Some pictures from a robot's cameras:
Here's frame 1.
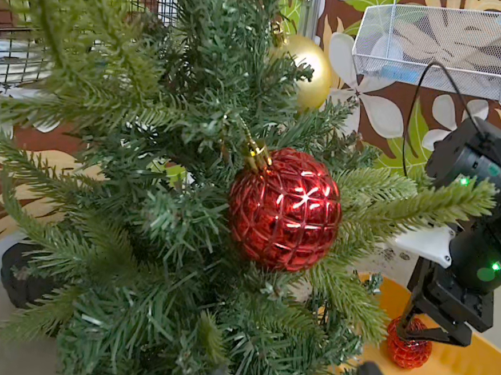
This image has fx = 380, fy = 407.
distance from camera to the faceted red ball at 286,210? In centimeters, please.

16.1

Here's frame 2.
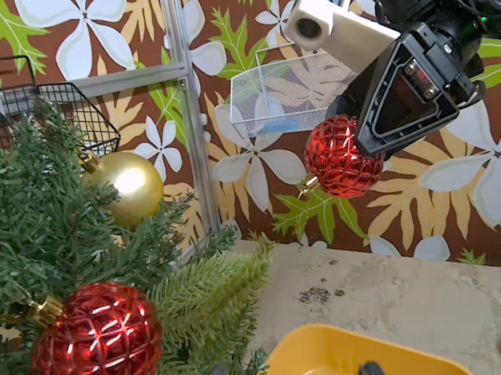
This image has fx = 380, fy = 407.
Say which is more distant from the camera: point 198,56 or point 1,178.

point 198,56

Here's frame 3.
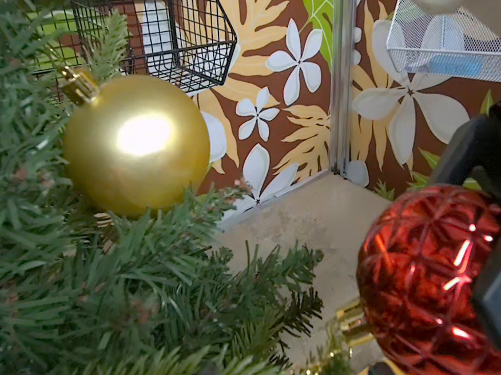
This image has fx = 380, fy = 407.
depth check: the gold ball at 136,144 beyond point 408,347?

Yes

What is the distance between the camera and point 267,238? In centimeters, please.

65.7

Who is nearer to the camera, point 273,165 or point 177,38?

point 177,38

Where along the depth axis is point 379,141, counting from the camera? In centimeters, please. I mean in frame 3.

77.6

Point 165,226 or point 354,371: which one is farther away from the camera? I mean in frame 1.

point 354,371

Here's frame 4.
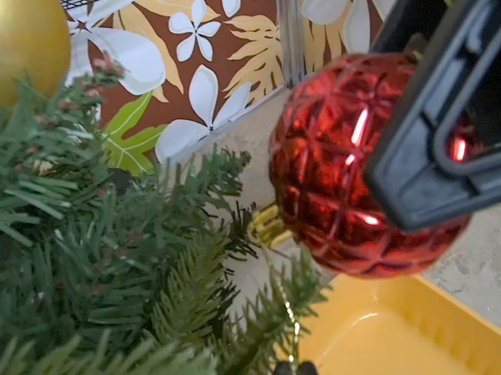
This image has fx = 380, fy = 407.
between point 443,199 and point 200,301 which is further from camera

point 200,301

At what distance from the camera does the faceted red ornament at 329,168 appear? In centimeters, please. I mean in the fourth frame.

9.3

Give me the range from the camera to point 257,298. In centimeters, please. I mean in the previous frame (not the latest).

18.0

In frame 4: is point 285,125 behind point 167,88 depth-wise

No

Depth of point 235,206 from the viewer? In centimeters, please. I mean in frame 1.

17.4

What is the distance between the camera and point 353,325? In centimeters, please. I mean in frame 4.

37.5

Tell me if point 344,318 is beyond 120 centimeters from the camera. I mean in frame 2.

No

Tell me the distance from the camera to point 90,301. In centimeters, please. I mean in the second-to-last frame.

14.6

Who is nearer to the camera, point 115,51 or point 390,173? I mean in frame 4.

point 390,173

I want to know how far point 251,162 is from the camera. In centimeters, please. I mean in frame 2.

93.1

